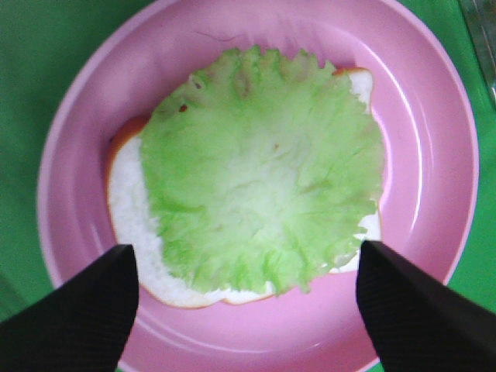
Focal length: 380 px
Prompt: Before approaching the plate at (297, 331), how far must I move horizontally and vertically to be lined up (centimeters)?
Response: Translate 3.0 centimetres right and 9.3 centimetres down.

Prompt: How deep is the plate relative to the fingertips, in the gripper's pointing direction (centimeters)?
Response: The plate is 7.1 centimetres ahead.

